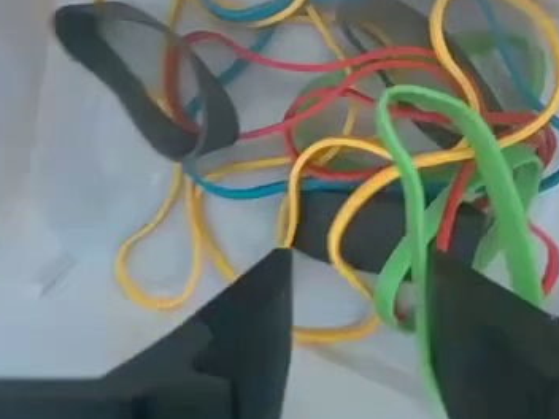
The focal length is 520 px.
- Tell me the distance between the camera and point (250, 408). Measure in cm. Tell me briefly.
- Depth: 6.4 cm.
- I want to know how far point (57, 72) is from point (29, 37). Measure in cm. Tell me briefly.
- Roughly 1.6 cm in a straight line.
- Which is farther away in this picture, point (385, 229) or point (267, 278)? Tell me briefly.
- Point (385, 229) is farther.
- What's the z-distance of point (91, 280) from the camera? Measure in cm. Tell me briefly.
- 17.8 cm or so.
- What's the straight distance from point (267, 278) over to point (250, 408)? Measure in cm. Tell me briefly.
- approx 2.5 cm
- how about point (57, 72), is it farther than 7 cm from the camera
Answer yes or no.
- Yes
- dist point (331, 318) to point (385, 229)? Measure in cm. Tell me briefly.
- 5.0 cm
